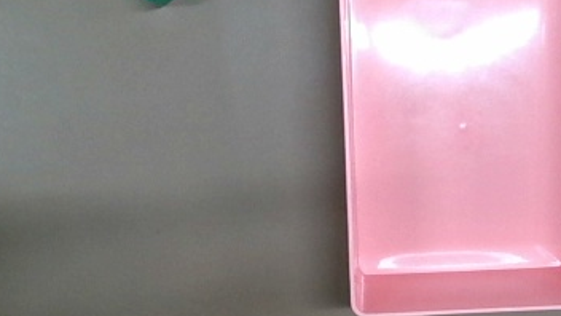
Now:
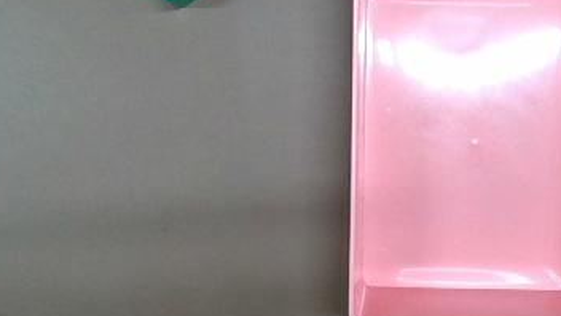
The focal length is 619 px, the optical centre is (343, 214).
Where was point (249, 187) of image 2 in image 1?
[241, 184]
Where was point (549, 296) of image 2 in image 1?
[542, 273]
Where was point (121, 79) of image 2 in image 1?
[105, 81]
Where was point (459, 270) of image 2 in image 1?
[454, 254]
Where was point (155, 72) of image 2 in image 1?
[139, 73]
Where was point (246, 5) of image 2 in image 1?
[228, 1]
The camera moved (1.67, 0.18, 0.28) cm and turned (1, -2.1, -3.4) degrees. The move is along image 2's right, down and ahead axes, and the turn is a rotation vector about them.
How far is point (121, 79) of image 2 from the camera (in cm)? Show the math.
Same point in image 1: (105, 81)
Lens distortion: small
Corrected for the turn = (105, 81) rotated by (-1, 2.1, 3.4) degrees = (139, 81)
Parallax in x = 139 - 121 = 18 px
Pixels from centre = 139 - 343 = -204 px
Depth = (focal length * move right - pixels from centre * move ahead) / parallax = (619 * 1.67 - (-204) * 0.28) / 18 = (1033.73 - (-57.12)) / 18 = 1090.85 / 18 = 60.6 cm
